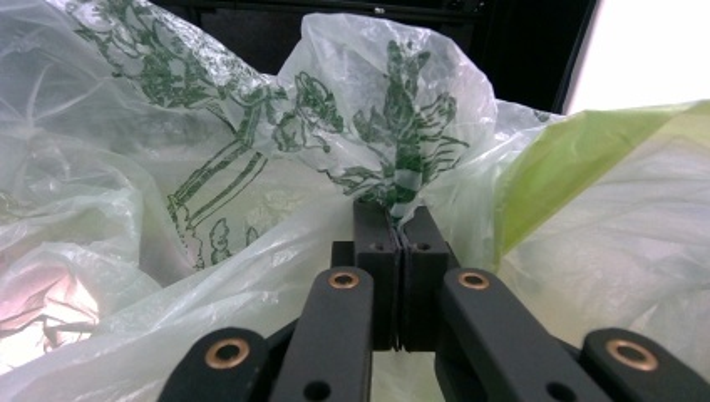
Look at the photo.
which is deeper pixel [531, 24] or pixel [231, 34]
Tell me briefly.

It's pixel [531, 24].

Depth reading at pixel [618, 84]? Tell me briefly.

It's roughly 4.7 ft from the lens.

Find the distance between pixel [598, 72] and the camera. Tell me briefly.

Approximately 4.8 ft.

